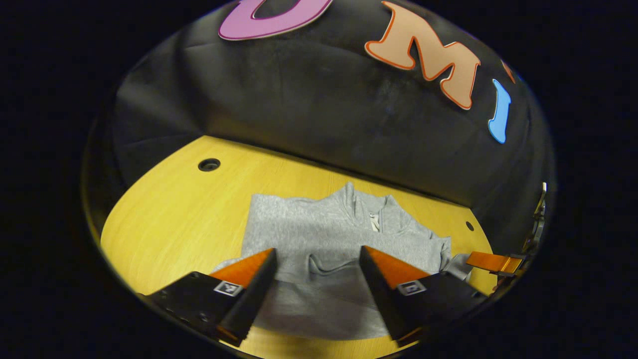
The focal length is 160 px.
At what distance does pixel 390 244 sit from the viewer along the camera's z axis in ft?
0.794

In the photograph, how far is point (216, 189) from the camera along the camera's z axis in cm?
23.9

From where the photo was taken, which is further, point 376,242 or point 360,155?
point 360,155

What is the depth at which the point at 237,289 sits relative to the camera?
64 millimetres

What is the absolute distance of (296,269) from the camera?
0.161 m

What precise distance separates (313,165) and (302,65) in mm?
266

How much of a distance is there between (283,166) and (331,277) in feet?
0.889

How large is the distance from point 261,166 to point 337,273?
0.895ft

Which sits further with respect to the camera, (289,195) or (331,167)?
(331,167)

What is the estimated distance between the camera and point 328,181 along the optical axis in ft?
1.169

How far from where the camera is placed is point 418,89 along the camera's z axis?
0.777 feet

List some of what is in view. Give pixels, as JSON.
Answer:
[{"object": "garment", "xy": [324, 239]}]

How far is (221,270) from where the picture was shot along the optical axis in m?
0.086

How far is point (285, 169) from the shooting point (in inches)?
13.54

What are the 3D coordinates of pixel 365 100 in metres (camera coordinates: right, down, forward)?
(0.096, -0.193, 0.278)

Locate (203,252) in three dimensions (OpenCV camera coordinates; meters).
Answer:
(-0.148, 0.100, 0.146)

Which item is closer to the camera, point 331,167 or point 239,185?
point 239,185

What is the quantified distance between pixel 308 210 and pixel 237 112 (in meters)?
0.309
